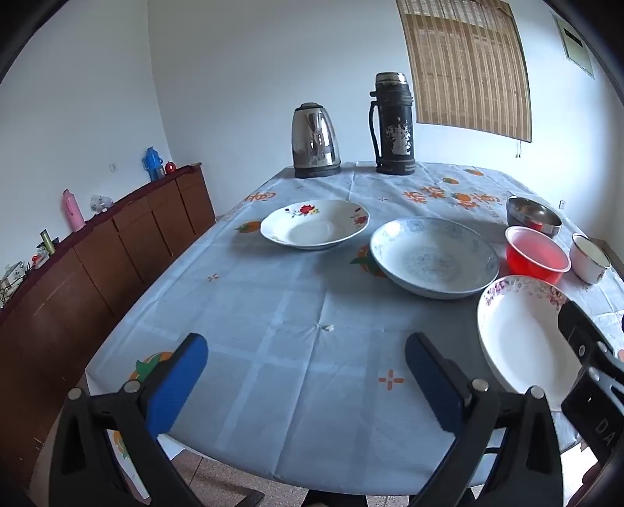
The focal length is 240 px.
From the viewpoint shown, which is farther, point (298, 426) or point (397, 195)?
point (397, 195)

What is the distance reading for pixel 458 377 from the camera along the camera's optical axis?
6.5 centimetres

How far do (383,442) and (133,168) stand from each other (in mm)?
2759

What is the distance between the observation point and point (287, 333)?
0.778 feet

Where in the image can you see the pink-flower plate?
(523, 335)

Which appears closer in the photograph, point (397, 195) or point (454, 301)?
point (454, 301)

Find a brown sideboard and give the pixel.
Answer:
(98, 250)

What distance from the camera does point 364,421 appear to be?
151 millimetres

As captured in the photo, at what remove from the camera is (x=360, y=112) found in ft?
5.26

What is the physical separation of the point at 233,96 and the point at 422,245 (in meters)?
2.27

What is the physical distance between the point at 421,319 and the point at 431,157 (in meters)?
1.97

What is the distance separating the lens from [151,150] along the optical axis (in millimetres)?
1925

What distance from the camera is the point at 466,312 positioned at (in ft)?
0.70

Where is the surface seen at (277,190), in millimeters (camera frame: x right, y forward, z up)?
(-77, 652, 216)

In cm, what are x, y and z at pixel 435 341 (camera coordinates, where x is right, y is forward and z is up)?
(12.5, 19.7, -7.2)

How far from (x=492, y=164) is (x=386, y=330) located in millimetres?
2216

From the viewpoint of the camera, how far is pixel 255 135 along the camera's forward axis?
6.397 ft

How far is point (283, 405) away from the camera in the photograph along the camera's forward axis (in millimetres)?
172

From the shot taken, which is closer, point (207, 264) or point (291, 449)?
point (291, 449)

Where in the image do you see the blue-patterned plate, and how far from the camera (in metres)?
[433,257], 0.294 metres
